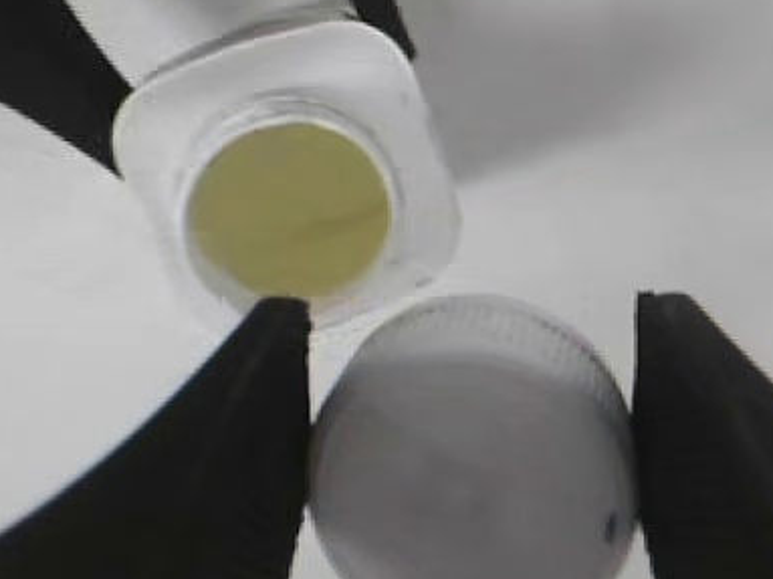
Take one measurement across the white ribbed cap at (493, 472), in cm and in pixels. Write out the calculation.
Real span ≈ 3.6 cm
Endpoints: (309, 472), (634, 472)
Apparent span = 634 − 309 = 325 px
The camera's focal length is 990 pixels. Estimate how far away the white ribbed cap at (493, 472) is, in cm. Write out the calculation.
Depth = focal length × real span ÷ apparent span = 990 × 3.6 ÷ 325 = 11.0 cm
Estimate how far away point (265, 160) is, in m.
0.153
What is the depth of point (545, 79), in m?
0.273
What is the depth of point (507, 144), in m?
0.275
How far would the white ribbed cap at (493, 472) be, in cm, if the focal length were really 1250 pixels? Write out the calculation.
Depth = focal length × real span ÷ apparent span = 1250 × 3.6 ÷ 325 = 13.8 cm
